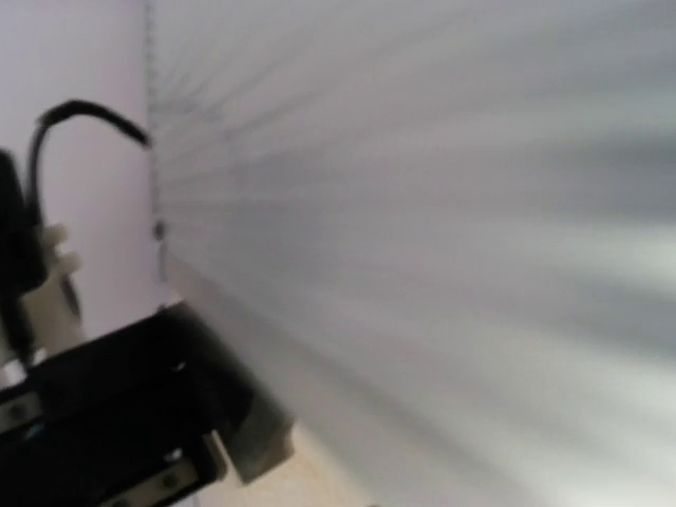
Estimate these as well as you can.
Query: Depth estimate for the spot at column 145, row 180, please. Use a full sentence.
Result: The spot at column 145, row 180 appears at a camera distance of 67.5 centimeters.
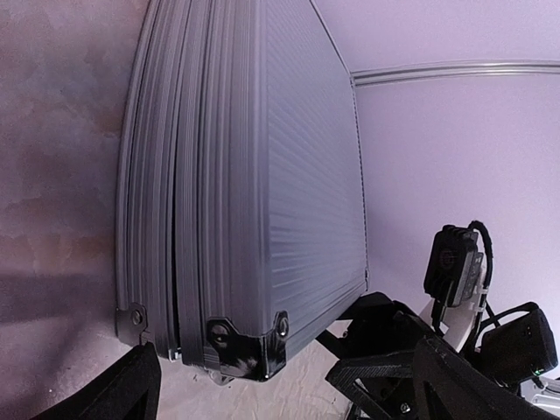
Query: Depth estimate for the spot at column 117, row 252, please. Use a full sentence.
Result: The spot at column 117, row 252 appears at a camera distance of 11.1 centimeters.
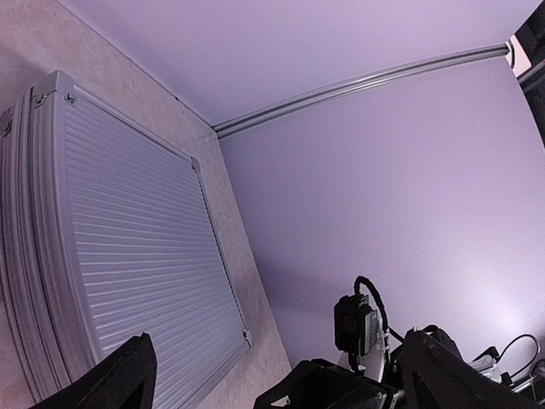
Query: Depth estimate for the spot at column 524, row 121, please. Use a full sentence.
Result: The spot at column 524, row 121 appears at a camera distance of 65.6 centimeters.
